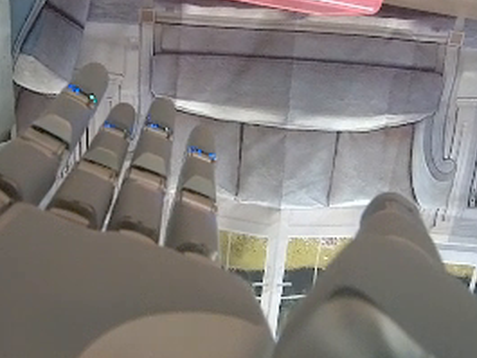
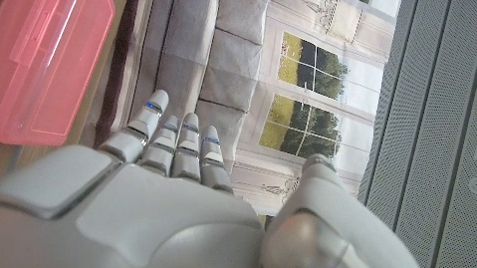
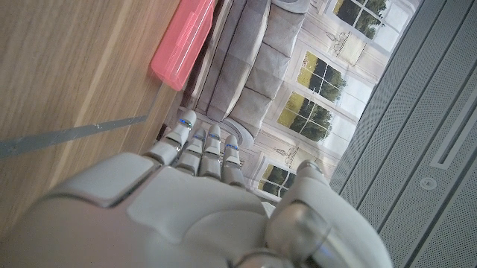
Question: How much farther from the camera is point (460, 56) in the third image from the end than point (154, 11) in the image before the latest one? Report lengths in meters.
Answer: 0.255

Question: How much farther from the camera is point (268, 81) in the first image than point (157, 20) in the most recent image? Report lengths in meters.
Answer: 0.487

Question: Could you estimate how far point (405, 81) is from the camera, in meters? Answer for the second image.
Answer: 1.526

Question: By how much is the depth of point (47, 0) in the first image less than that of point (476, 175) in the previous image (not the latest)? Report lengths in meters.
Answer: 0.413

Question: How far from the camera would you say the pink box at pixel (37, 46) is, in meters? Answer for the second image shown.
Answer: 0.190

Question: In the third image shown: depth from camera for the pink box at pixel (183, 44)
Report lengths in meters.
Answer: 0.348

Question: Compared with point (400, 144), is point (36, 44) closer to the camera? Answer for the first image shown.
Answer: yep

